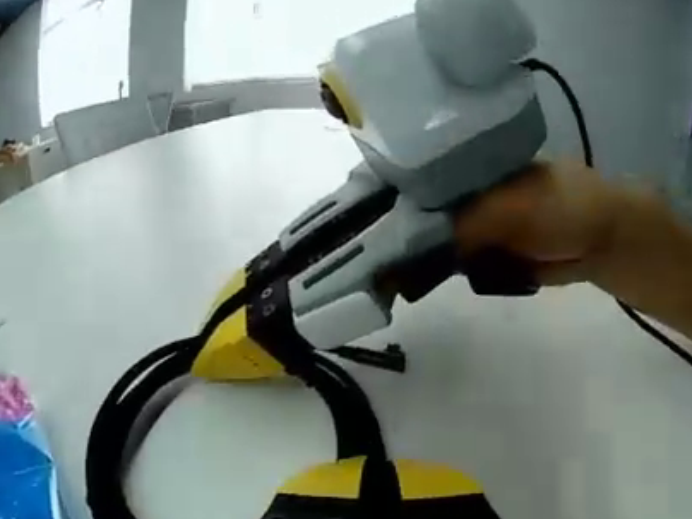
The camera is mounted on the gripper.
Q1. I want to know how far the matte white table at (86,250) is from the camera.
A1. 30.0 centimetres

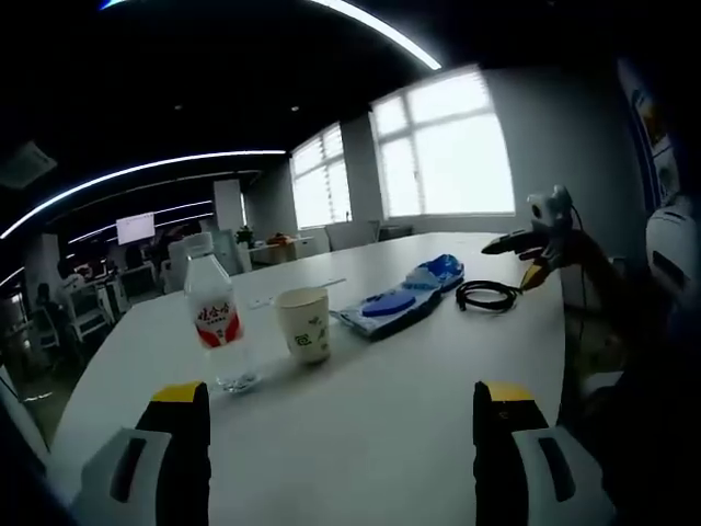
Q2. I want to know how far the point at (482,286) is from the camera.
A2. 42.8 centimetres

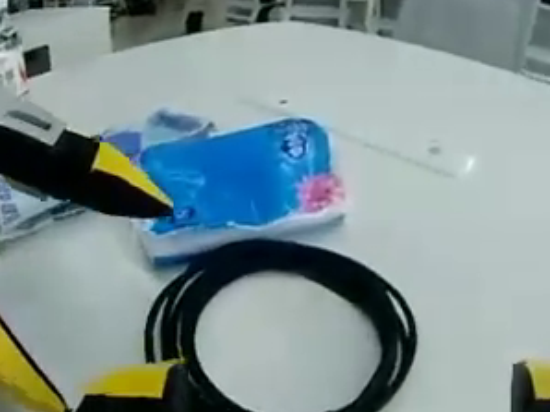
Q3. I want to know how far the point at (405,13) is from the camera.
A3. 117.4 centimetres

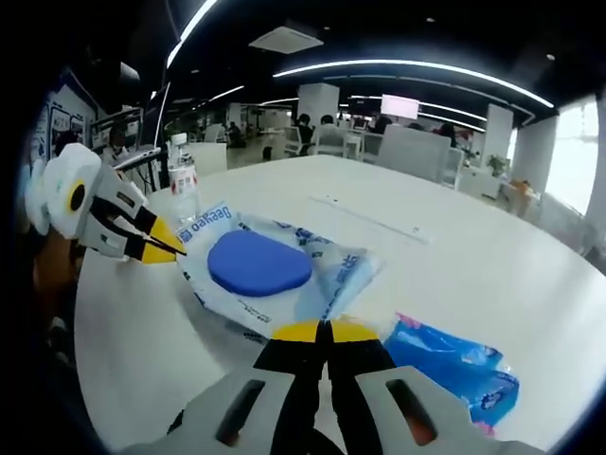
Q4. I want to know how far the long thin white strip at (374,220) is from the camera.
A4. 40.7 centimetres

